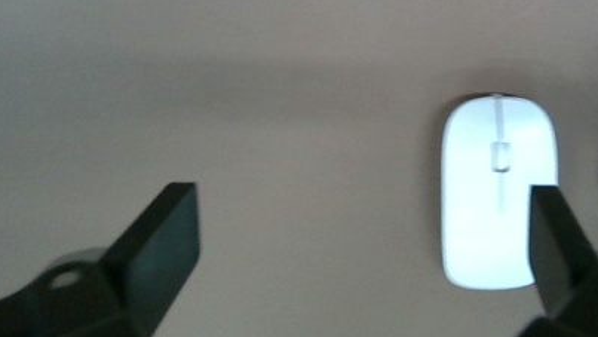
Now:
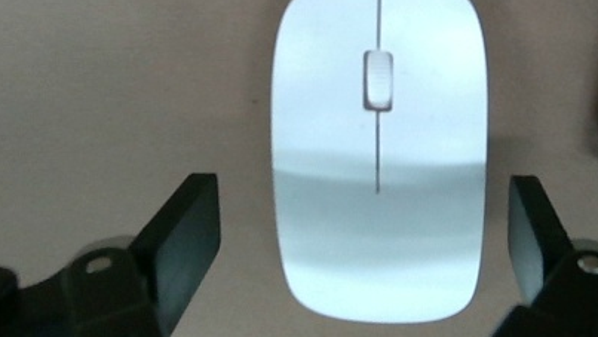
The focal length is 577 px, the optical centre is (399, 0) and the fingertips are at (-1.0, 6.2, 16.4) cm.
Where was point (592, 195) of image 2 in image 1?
out of view
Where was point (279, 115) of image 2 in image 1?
[446, 175]
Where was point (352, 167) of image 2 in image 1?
[486, 202]
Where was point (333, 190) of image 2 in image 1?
[475, 214]
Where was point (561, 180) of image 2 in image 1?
[590, 203]
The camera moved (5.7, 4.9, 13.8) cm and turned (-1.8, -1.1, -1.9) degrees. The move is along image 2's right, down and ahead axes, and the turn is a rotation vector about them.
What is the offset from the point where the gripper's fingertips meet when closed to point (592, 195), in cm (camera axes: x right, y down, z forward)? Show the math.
In image 1: out of view, so can't triangulate
Depth by eye: about 17.2 cm
Right of the camera = (x - centre x) * depth / focal length = (592 - 399) * 17.2 / 577 = 5.8 cm
Down from the camera = (y - centre y) * depth / focal length = (195 - 0) * 17.2 / 577 = 5.8 cm
Offset = (right, down, depth) - fingertips = (5.8, 5.8, 17.2) - (-1.0, 6.2, 16.4) = (6.8, -0.4, 0.8) cm
Between the fingers? no
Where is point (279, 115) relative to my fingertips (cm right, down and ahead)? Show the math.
In image 1: (446, 175)
Lens distortion: small
With the camera's turn undone = (446, 175) rotated by (1.8, 1.1, 1.9) degrees = (451, 157)
Parallax in x = 451 - 279 = 172 px
Pixels from centre = 451 - 399 = 52 px
Depth = (focal length * move right - pixels from centre * move ahead) / parallax = (577 * 5.7 - 52 * 13.8) / 172 = (3288.9 - 717.6) / 172 = 2571.3 / 172 = 14.9 cm
Right of the camera = (x - centre x) * depth / focal length = (279 - 399) * 14.9 / 577 = -3.1 cm
Down from the camera = (y - centre y) * depth / focal length = (115 - 0) * 14.9 / 577 = 3.0 cm
Offset = (right, down, depth) - fingertips = (-3.1, 3.0, 14.9) - (-1.0, 6.2, 16.4) = (-2.1, -3.2, -1.5) cm
Between the fingers? no
